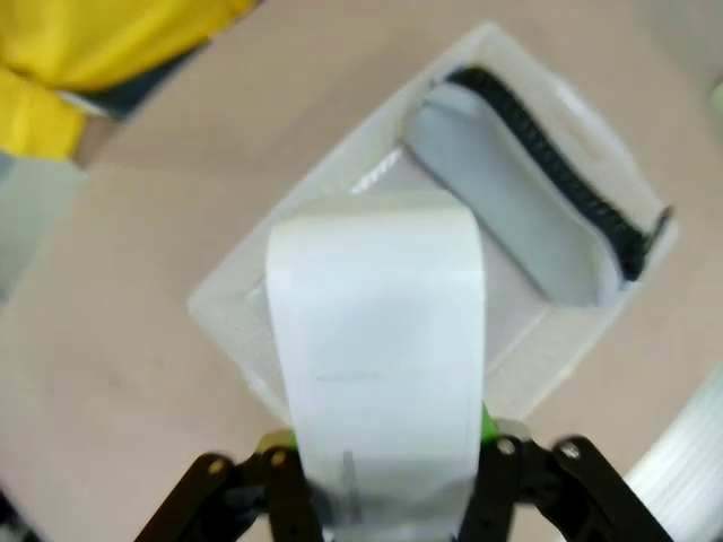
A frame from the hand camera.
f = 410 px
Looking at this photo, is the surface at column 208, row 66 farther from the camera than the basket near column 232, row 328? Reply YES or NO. YES
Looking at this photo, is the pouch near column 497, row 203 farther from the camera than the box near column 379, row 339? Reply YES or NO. YES
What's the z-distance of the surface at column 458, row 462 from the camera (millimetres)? 96
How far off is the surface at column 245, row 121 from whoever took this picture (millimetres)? 330
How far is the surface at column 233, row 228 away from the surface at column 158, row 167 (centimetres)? 9.6
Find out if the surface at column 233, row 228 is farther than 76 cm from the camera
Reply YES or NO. NO
